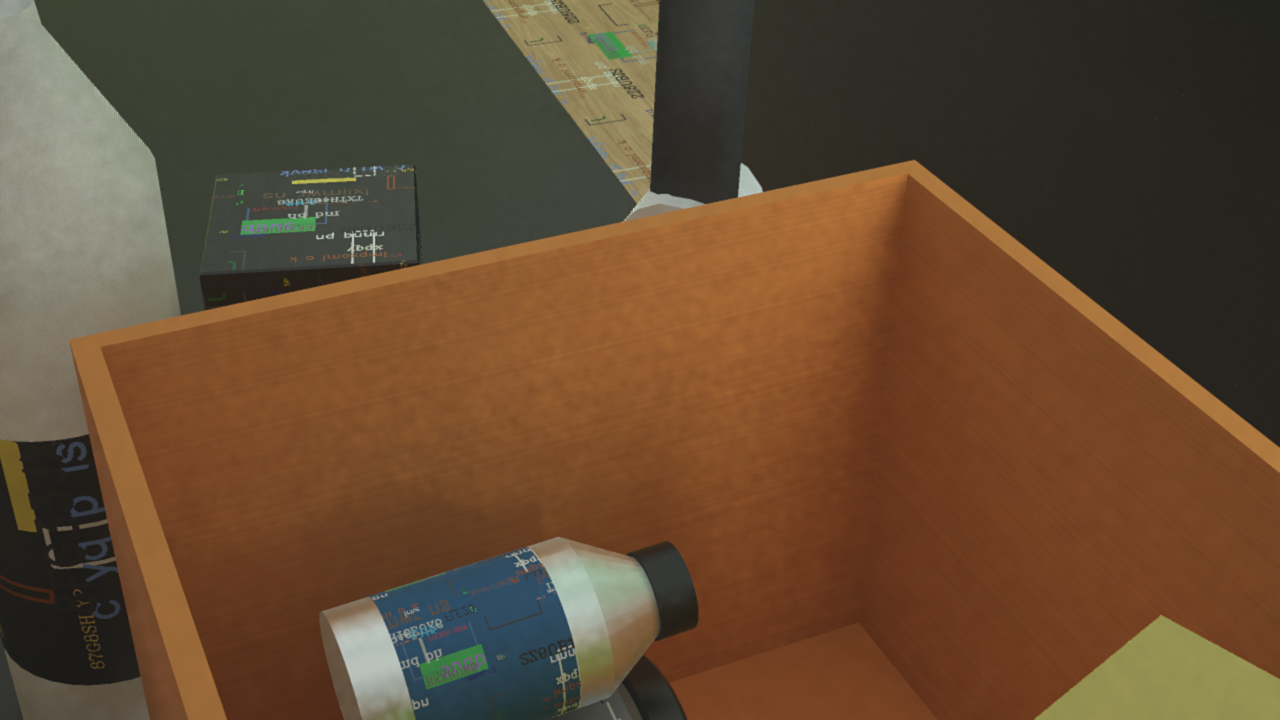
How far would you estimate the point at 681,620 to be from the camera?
54.1 centimetres

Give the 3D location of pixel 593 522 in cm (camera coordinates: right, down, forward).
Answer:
(-1.7, 6.1, 63.3)

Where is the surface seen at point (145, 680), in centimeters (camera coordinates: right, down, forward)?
(-16.4, 10.6, 56.0)

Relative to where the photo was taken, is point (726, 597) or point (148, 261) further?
point (726, 597)

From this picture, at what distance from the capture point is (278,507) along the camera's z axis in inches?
22.37

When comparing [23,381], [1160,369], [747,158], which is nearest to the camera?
[1160,369]

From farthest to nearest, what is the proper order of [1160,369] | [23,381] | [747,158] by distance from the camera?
[747,158]
[23,381]
[1160,369]

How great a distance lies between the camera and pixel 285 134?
1123 millimetres

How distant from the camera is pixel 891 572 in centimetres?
69.0

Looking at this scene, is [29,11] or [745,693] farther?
[745,693]

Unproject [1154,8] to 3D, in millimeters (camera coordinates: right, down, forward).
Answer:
(323, -220, 1061)

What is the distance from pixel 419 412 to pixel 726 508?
0.144 metres

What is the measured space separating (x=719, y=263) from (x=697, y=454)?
8.2cm

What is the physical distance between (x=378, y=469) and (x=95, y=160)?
137 millimetres

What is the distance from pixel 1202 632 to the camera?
1.676 feet

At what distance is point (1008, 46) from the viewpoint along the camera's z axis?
1.231 meters

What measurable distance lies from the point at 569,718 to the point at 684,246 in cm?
16.4

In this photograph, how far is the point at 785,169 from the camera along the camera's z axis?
1660 millimetres

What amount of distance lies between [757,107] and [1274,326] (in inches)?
30.44

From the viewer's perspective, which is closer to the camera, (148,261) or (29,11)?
(29,11)

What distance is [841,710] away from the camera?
686 millimetres

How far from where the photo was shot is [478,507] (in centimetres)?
60.5

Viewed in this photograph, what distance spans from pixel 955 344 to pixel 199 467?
265 millimetres
